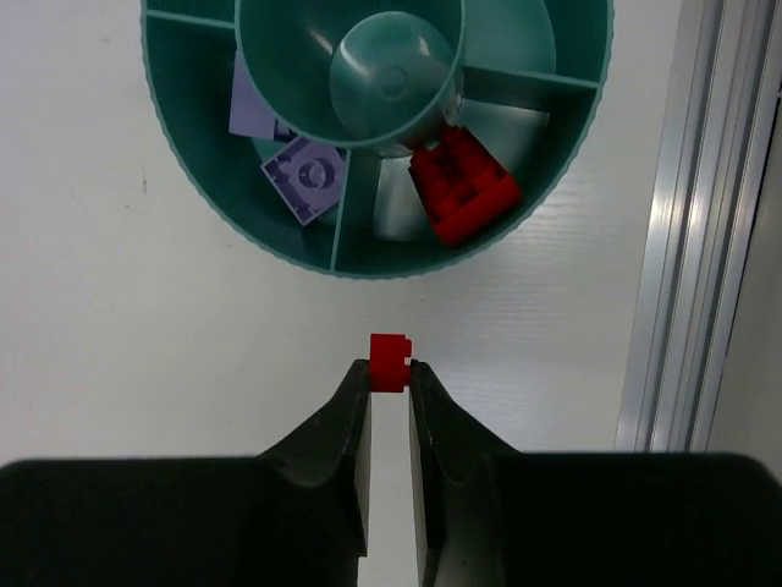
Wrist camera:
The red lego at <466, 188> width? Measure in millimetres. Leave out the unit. 30
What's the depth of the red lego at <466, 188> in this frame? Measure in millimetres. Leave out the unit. 173
